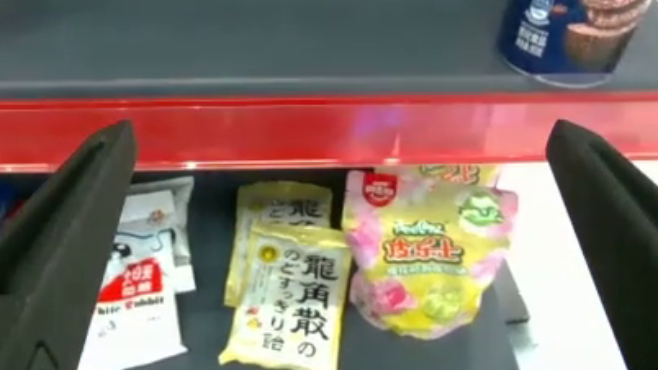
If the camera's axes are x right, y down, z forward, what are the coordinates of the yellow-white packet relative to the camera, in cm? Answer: (-1.2, 20.6, 63.4)
